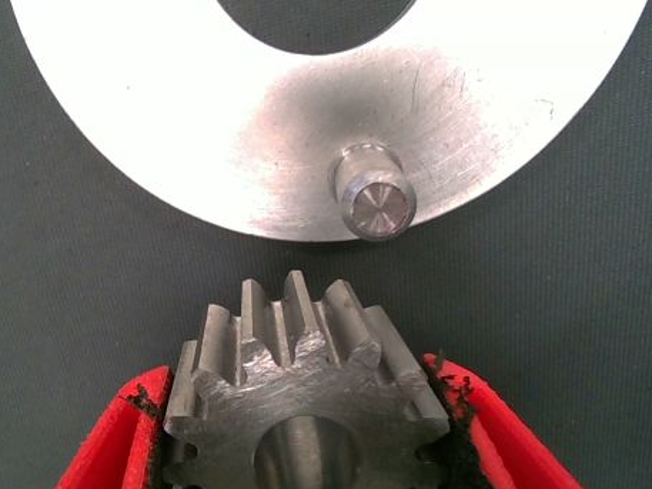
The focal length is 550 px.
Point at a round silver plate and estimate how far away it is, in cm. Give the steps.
Location: (233, 126)
Edge pixels: (40, 69), (608, 69)
Size in pixels = 608 − 40 = 568 px
Actual size ≈ 12.2 cm
Depth = focal length × actual size / size in pixels = 550 × 12.2 / 568 = 11.8 cm
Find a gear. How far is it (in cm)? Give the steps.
Location: (303, 414)
Edge pixels: (171, 396), (418, 451)
Size in pixels = √((418 − 171)² + (451 − 396)²) = 253 px
Actual size ≈ 3.6 cm
Depth = focal length × actual size / size in pixels = 550 × 3.6 / 253 = 7.8 cm
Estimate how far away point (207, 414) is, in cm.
7.6
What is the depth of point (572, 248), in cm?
13.5
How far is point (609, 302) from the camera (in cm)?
14.0
